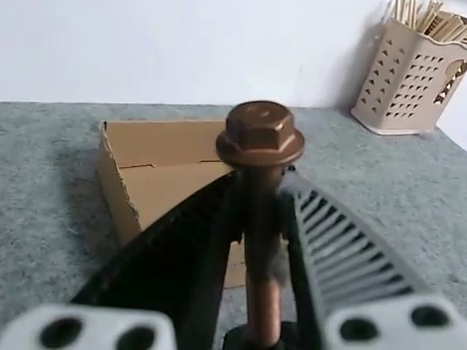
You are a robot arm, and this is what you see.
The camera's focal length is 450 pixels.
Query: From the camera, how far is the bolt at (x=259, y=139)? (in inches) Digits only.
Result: 4.3
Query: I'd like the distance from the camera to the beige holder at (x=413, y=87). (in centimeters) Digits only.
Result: 61.7
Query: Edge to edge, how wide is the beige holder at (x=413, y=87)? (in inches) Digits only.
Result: 5.2
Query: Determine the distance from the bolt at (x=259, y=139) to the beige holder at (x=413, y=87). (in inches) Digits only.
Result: 21.5
